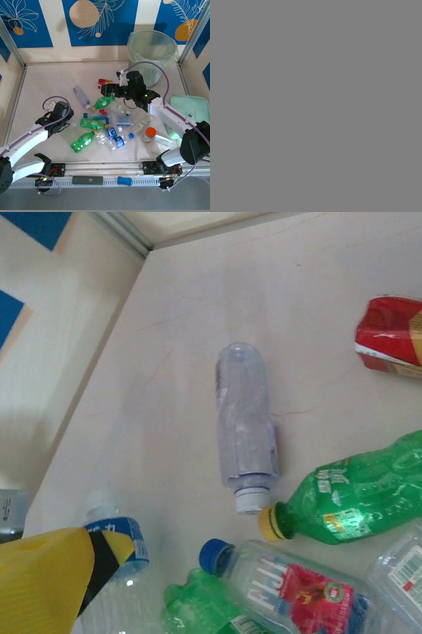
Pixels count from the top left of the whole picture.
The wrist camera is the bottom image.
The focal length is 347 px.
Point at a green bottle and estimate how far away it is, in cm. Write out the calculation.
Position in the image: (373, 489)
Endpoints: (348, 458), (376, 534)
Size in pixels = √((376 − 348)² + (534 − 458)²) = 81 px
Physical size ≈ 5.7 cm
Depth = focal length × physical size ÷ size in pixels = 347 × 5.7 ÷ 81 = 24.4 cm
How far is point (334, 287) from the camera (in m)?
0.393
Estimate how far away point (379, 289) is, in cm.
35.8
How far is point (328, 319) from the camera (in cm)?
38.2
